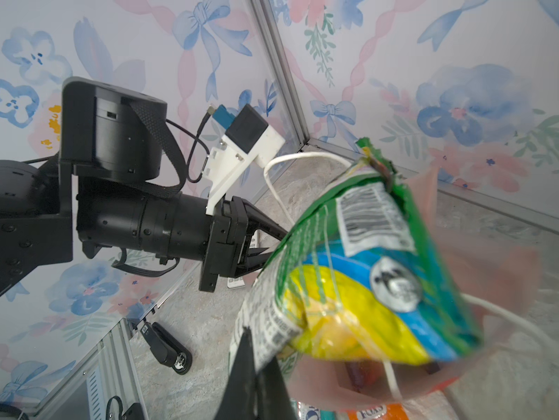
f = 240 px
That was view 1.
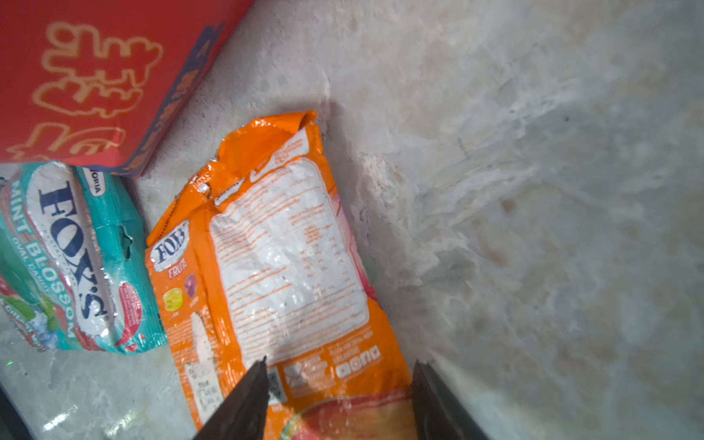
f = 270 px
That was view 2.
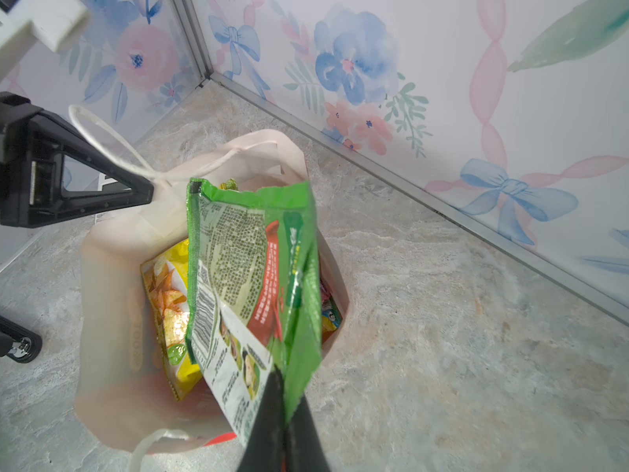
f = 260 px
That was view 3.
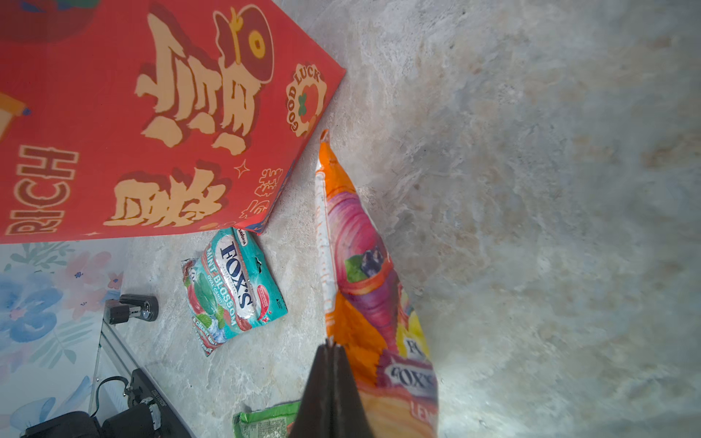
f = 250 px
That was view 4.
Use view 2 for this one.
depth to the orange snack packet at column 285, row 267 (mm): 96
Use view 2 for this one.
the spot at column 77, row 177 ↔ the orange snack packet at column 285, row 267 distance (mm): 152
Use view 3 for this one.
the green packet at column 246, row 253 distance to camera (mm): 115
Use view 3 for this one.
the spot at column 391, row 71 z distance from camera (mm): 405
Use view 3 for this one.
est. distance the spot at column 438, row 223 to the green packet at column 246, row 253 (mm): 447
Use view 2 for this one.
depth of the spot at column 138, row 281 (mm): 153
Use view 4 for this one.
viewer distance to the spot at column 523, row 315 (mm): 168
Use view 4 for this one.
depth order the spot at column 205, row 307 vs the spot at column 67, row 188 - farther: spot at column 205, row 307
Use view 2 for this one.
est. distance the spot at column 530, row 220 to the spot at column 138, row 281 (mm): 200
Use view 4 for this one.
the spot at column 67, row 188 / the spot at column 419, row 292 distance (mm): 231
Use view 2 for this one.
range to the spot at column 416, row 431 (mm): 88
